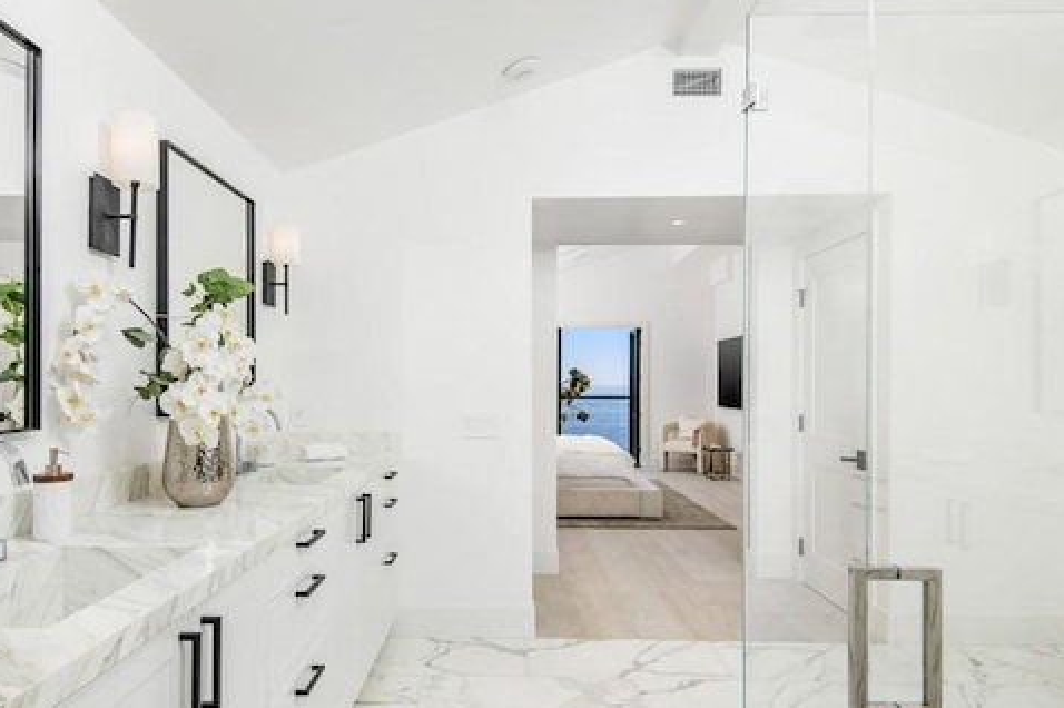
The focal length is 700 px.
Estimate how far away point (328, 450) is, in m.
3.033
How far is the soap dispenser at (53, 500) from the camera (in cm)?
152.0
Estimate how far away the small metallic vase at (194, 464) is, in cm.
193.2
